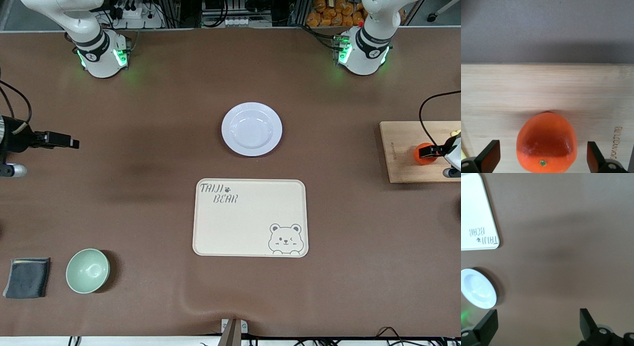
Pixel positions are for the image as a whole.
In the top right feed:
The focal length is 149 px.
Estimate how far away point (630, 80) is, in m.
0.181
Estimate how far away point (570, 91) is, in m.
0.189
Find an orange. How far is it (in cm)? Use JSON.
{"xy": [546, 143], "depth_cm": 15.8}
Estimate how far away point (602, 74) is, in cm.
18.0
